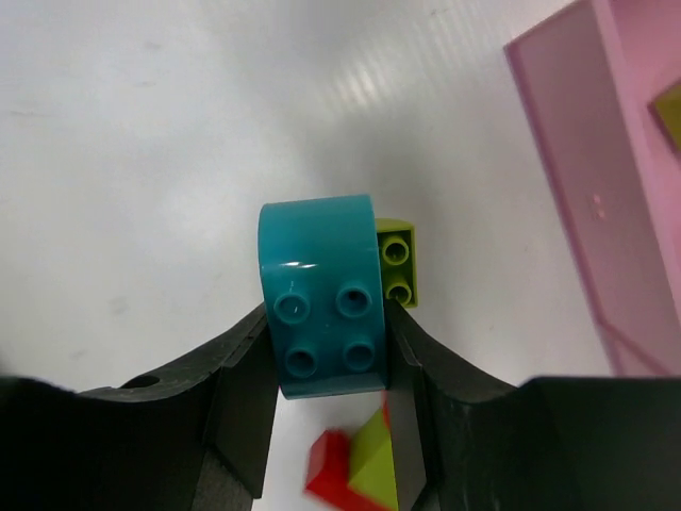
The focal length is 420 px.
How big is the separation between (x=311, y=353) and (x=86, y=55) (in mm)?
174

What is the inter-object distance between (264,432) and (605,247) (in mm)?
151

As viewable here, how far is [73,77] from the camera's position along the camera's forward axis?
0.189m

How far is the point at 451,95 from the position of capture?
0.615 ft

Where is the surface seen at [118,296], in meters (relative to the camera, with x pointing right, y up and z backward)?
(-0.123, -0.023, -0.221)

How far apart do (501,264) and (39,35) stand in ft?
0.786

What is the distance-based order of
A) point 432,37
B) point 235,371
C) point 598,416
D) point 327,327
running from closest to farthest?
point 598,416
point 235,371
point 327,327
point 432,37

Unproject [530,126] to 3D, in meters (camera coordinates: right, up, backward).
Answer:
(0.083, 0.058, -0.190)

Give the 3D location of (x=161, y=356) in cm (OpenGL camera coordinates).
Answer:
(-10.5, -5.7, -23.1)

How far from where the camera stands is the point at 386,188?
20.0 centimetres

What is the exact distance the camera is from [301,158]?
0.197 metres

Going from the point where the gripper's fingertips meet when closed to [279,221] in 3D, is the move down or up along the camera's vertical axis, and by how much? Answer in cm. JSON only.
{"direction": "up", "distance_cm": 2.8}

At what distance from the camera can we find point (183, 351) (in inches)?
9.03

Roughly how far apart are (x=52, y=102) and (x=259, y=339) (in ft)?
0.566

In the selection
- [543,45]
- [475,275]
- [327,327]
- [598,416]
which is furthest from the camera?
[475,275]

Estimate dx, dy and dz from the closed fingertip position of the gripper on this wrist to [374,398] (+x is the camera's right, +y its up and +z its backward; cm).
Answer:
(1.9, -6.3, -8.6)

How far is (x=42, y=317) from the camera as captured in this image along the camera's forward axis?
226mm

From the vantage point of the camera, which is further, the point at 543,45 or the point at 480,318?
the point at 480,318

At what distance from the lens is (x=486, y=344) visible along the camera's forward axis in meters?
0.223

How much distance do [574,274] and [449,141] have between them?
3.69 inches

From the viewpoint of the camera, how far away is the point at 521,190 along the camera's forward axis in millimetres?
199

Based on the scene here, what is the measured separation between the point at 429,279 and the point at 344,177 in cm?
6.7

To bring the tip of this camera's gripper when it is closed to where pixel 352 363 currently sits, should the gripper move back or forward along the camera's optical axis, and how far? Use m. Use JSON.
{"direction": "back", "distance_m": 0.031}

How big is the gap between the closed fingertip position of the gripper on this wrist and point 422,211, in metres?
0.078

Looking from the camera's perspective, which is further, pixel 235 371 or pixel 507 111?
pixel 507 111

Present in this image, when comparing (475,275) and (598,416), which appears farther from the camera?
(475,275)

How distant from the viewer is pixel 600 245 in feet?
0.577
